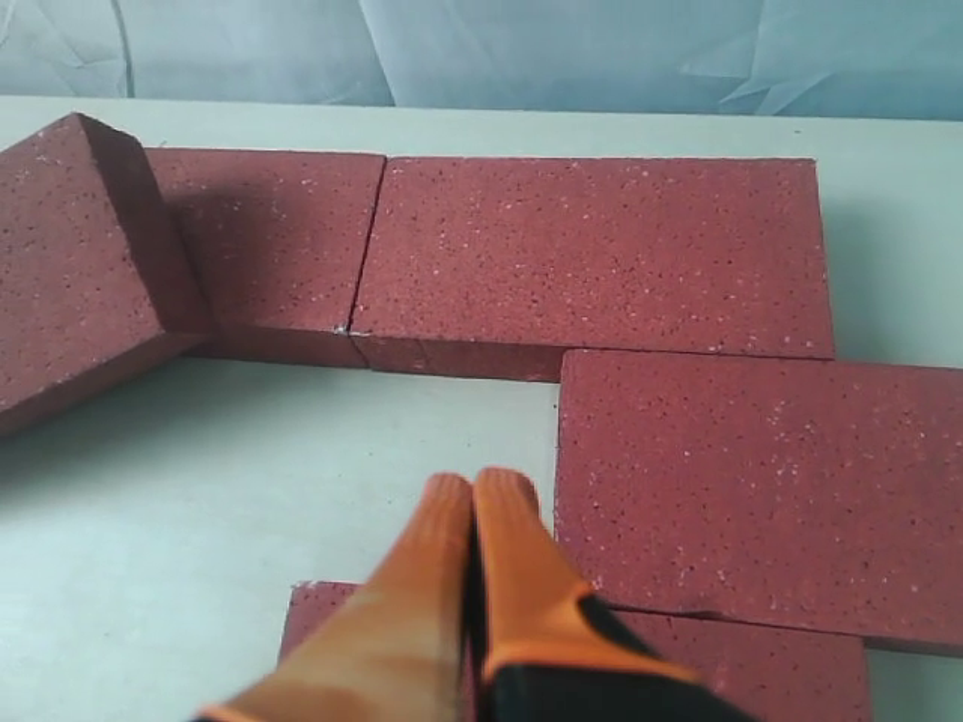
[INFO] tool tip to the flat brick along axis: 175 mm
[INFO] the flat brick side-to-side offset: 120 mm to the right
